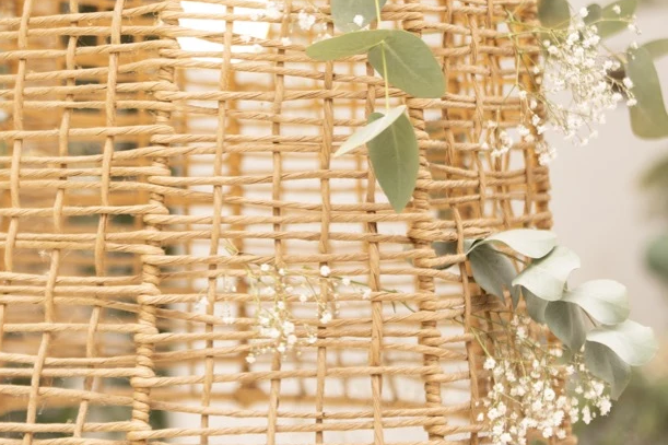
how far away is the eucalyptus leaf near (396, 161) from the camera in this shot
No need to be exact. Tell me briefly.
The depth is 1.2 m.
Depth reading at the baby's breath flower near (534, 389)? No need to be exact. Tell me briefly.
The depth is 1.3 m.
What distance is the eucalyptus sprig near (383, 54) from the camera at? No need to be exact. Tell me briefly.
Its depth is about 1.2 m.
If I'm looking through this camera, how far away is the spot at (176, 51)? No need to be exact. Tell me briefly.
I'd estimate 1.2 m.
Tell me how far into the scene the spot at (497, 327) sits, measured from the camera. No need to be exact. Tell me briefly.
The depth is 1.3 m.
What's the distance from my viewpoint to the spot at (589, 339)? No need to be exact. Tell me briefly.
Estimated at 1.3 m.
